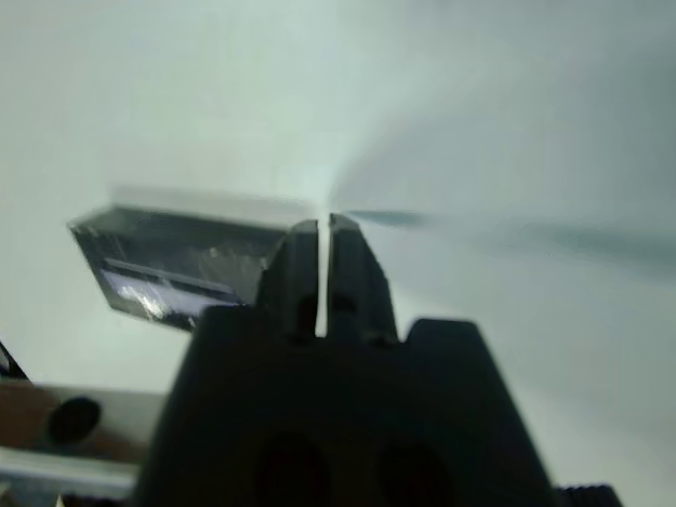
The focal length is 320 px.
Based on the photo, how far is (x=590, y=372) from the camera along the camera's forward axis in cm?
14.9

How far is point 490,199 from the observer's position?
124mm

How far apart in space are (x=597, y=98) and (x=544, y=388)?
0.434ft

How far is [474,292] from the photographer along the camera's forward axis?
0.477 feet

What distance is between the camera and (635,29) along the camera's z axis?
0.287 feet

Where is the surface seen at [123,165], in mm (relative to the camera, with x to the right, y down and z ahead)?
(-119, -49, 171)

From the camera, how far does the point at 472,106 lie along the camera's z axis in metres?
0.110

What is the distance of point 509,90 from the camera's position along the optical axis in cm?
10.5

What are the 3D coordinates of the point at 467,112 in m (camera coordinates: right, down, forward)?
(0.044, -0.048, 0.112)

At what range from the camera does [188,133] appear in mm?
149

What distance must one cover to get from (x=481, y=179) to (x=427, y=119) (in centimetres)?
3.0

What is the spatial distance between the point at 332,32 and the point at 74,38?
0.415ft

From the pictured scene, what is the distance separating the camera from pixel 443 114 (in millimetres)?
114

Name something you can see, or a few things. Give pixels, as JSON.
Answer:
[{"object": "lid", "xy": [174, 264]}]

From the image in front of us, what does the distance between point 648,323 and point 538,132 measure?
90 millimetres

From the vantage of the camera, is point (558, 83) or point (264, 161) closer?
point (558, 83)

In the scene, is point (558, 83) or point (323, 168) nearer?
point (558, 83)
